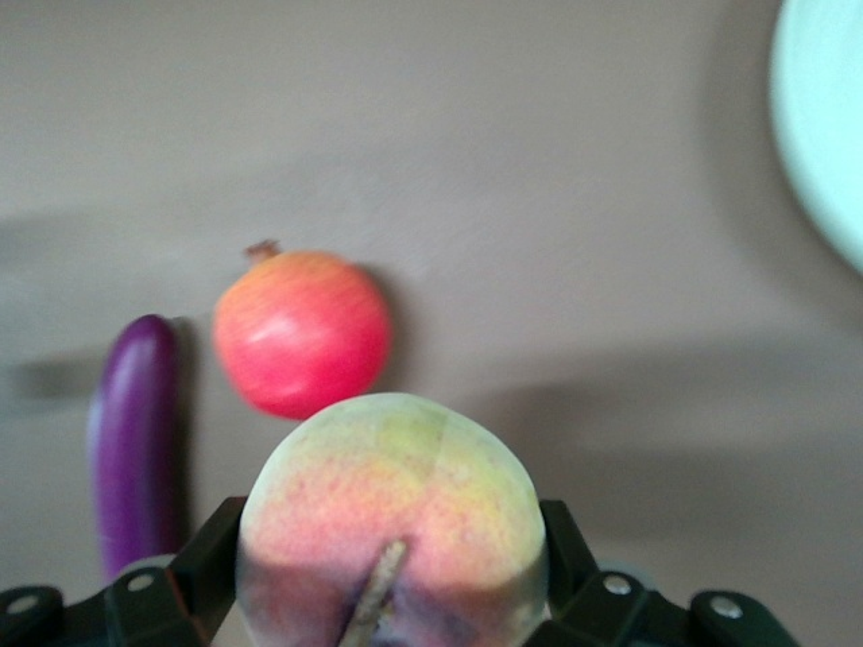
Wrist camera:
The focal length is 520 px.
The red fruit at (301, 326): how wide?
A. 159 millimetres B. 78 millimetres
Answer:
B. 78 millimetres
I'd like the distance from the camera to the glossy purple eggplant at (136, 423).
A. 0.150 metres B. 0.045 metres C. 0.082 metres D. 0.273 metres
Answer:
D. 0.273 metres
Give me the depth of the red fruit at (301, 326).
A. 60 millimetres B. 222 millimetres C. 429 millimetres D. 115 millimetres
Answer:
B. 222 millimetres
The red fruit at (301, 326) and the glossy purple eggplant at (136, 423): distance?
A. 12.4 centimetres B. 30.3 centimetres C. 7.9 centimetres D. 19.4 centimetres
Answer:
A. 12.4 centimetres
